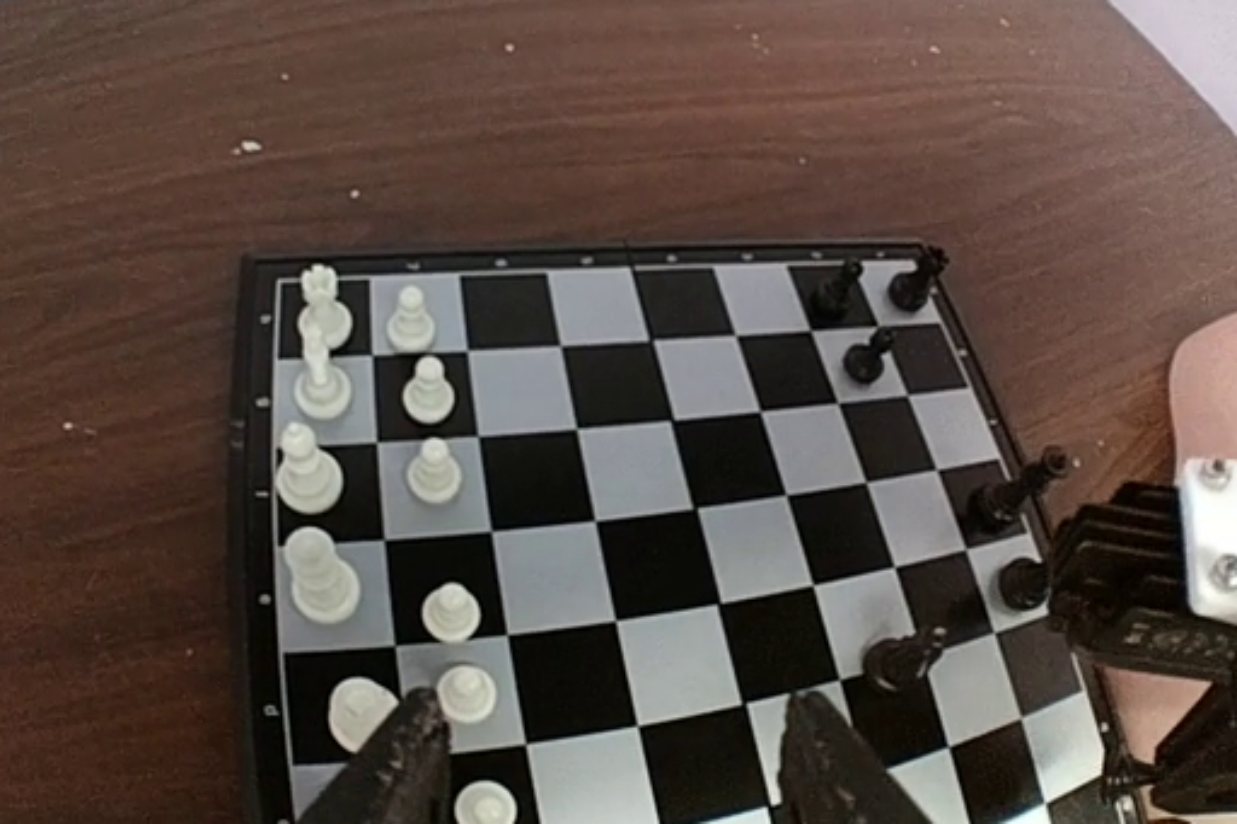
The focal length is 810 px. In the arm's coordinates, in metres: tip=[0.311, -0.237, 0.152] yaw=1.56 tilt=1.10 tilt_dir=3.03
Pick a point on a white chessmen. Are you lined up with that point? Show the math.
White chessmen: at (327, 585)
Where the gripper would land if lowered straight down: (519, 791)
Error right in the image ≈ -0.055 m
Error up in the image ≈ 0.046 m
Image right, in the arm's axes = (cos(yaw), sin(yaw)) = (cos(1.56), sin(1.56)) = (0.011, 1.000)
Image up, in the arm's axes = (-sin(yaw), cos(yaw)) = (-1.000, 0.011)
Move = error right × image right + error up × image up = -0.055 × (0.011, 1.000) + 0.046 × (-1.000, 0.011) = (-0.047, -0.054) m
New position = tip + move = (0.311, -0.237) + (-0.047, -0.054) = (0.264, -0.291) m
Distance to move = √((-0.047)² + (-0.054)²) = 0.072 m
Lined up (within 0.02 m)? 0.072 ≥ 0.02, so no
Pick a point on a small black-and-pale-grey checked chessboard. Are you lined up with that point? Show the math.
Small black-and-pale-grey checked chessboard: at (692, 520)
Where the gripper would land if lowered straight down: (519, 791)
Error right in the image ≈ 0.049 m
Error up in the image ≈ 0.085 m
Image right, in the arm's axes = (cos(yaw), sin(yaw)) = (cos(1.56), sin(1.56)) = (0.011, 1.000)
Image up, in the arm's axes = (-sin(yaw), cos(yaw)) = (-1.000, 0.011)
Move = error right × image right + error up × image up = 0.049 × (0.011, 1.000) + 0.085 × (-1.000, 0.011) = (-0.084, 0.050) m
New position = tip + move = (0.311, -0.237) + (-0.084, 0.050) = (0.227, -0.187) m
Distance to move = √((-0.084)² + 0.050²) = 0.098 m
Lined up (within 0.02 m)? 0.098 ≥ 0.02, so no
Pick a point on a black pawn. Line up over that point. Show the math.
Black pawn: at (912, 286)
Where the gripper would land if lowered straight down: (519, 791)
Error right in the image ≈ 0.145 m
Error up in the image ≈ 0.188 m
Image right, in the arm's axes = (cos(yaw), sin(yaw)) = (cos(1.56), sin(1.56)) = (0.011, 1.000)
Image up, in the arm's axes = (-sin(yaw), cos(yaw)) = (-1.000, 0.011)
Move = error right × image right + error up × image up = 0.145 × (0.011, 1.000) + 0.188 × (-1.000, 0.011) = (-0.186, 0.147) m
New position = tip + move = (0.311, -0.237) + (-0.186, 0.147) = (0.125, -0.090) m
Distance to move = √((-0.186)² + 0.147²) = 0.237 m
Lined up already (within 0.02 m)? 0.237 ≥ 0.02, so no
